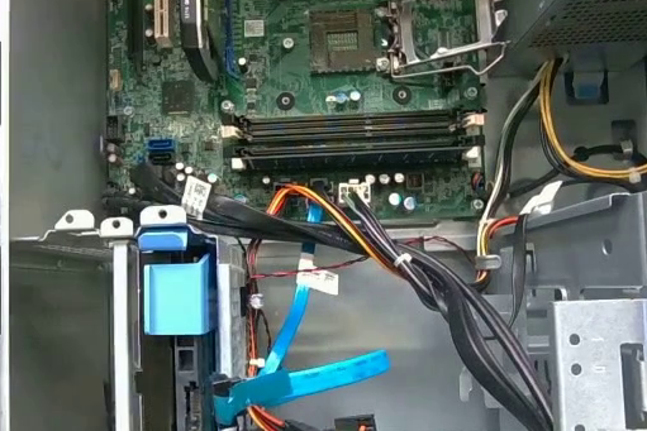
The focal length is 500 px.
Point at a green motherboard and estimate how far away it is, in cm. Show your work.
Location: (299, 105)
Opposite edges: (108, 85), (480, 85)
Apparent size = 480 − 108 = 372 px
True size ≈ 24.2 cm
Depth = focal length × true size / apparent size = 500 × 24.2 / 372 = 32.5 cm
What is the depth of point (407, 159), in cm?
30.3
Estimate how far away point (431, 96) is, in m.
0.32
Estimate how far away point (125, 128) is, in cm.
33.5
